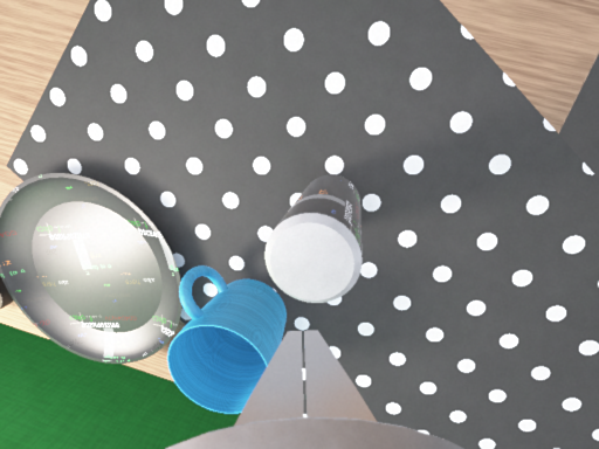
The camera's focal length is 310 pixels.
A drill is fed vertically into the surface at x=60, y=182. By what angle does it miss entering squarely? 32 degrees.
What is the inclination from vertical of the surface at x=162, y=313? 69 degrees.
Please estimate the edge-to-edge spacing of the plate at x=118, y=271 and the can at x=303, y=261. 14.0 centimetres.
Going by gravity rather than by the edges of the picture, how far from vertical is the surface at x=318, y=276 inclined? 90 degrees.
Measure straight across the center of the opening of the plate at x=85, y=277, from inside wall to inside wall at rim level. 22.2 centimetres.
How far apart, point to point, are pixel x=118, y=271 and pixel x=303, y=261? 28.0 centimetres.
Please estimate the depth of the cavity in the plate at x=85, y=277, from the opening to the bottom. 1.5 centimetres.
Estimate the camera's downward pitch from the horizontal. 69 degrees.
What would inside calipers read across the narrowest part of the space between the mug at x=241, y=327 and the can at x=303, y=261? 8.0 centimetres.
